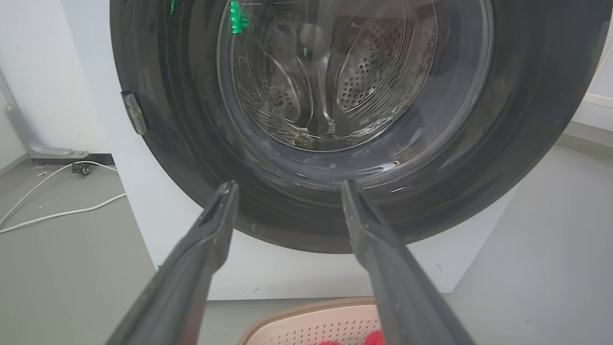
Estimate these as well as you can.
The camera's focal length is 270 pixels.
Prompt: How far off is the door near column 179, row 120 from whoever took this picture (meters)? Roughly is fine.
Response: Maybe 0.30 m.

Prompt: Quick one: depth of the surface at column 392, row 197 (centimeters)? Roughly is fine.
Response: I'd estimate 37 cm.

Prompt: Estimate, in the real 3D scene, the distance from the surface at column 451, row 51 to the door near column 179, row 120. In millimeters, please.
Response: Approximately 342 mm.

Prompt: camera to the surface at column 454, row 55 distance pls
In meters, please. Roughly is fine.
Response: 0.33 m, roughly.

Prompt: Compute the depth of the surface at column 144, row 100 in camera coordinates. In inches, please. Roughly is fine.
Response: Approximately 11 in.

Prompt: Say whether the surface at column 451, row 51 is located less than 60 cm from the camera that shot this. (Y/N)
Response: Y

